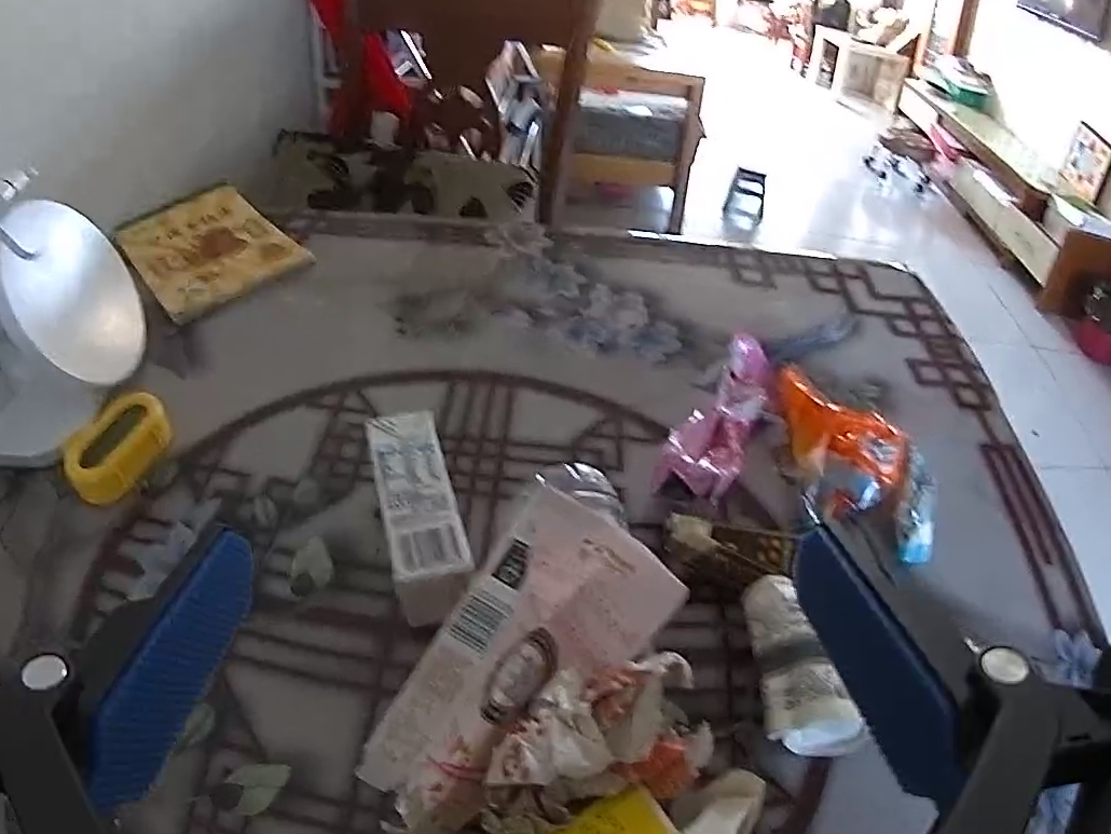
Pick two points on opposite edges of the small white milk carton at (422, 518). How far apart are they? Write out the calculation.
Physical size ≈ 4.1 cm
Endpoints: (381, 526), (459, 511)
Size in the image = √((459 − 381)² + (526 − 511)²) = 79 px
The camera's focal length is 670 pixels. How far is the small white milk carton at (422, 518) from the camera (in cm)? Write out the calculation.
Depth = focal length × physical size ÷ size in the image = 670 × 4.1 ÷ 79 = 34.8 cm
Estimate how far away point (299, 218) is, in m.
0.689
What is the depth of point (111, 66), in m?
0.577
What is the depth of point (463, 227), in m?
0.681
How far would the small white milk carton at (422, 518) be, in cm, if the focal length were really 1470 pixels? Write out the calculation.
Depth = focal length × physical size ÷ size in the image = 1470 × 4.1 ÷ 79 = 76.3 cm
